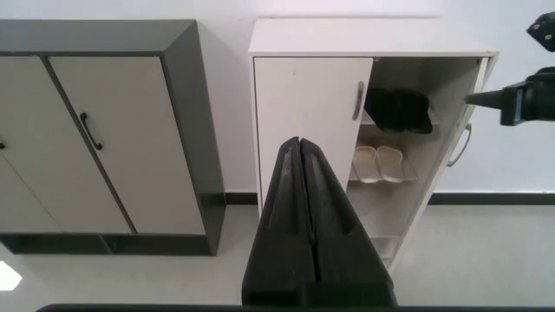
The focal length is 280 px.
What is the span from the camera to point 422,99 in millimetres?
716

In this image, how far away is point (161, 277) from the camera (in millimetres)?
935

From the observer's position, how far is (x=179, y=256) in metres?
0.981

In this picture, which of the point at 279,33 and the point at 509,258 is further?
the point at 509,258

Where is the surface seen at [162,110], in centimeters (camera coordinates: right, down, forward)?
(-23.3, -10.3, 60.9)

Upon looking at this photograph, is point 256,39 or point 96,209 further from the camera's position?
point 96,209

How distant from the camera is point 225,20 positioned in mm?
731

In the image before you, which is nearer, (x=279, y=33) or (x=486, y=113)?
(x=279, y=33)

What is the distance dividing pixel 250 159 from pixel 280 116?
0.430m

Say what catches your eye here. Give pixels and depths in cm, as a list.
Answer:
- pale floor (486, 259): 96.6 cm

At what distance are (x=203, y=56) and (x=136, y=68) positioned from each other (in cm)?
26.7

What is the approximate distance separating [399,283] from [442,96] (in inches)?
23.06

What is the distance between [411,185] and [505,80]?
0.407 metres

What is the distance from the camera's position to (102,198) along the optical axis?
80.1cm

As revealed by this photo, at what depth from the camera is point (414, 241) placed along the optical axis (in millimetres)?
1011

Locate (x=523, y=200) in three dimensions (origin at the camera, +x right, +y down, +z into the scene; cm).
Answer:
(97.8, 16.0, 113.4)

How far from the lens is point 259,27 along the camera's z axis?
2.179 ft

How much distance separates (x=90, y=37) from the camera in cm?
61.4
